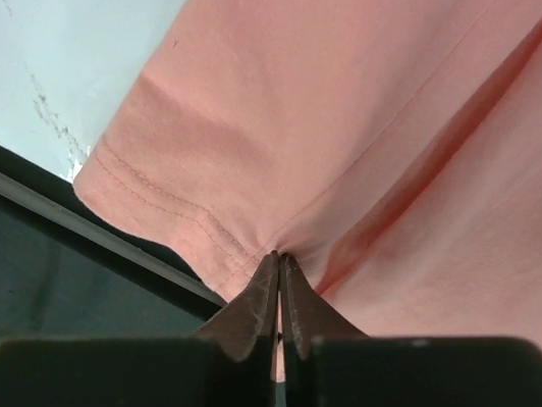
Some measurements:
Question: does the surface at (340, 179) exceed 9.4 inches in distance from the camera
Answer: no

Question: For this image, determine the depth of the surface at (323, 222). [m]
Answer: The surface at (323, 222) sits about 0.143 meters away.

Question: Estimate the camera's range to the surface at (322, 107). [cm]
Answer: That's 12.9 centimeters.

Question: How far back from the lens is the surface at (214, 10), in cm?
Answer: Somewhere near 12.6 centimeters.

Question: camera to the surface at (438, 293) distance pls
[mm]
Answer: Roughly 146 millimeters from the viewpoint.

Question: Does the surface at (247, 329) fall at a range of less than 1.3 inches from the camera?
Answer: no

